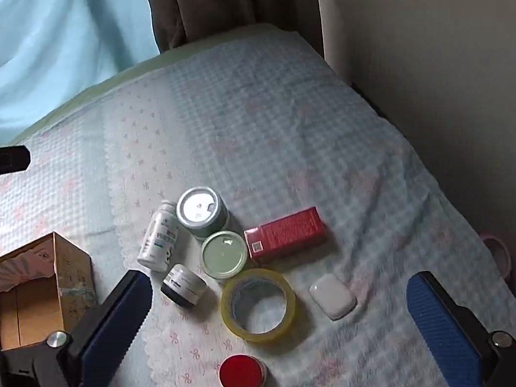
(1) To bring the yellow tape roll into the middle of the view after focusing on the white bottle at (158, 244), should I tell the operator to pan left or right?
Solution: Right.
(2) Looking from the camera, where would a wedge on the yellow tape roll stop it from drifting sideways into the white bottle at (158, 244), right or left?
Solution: Left.
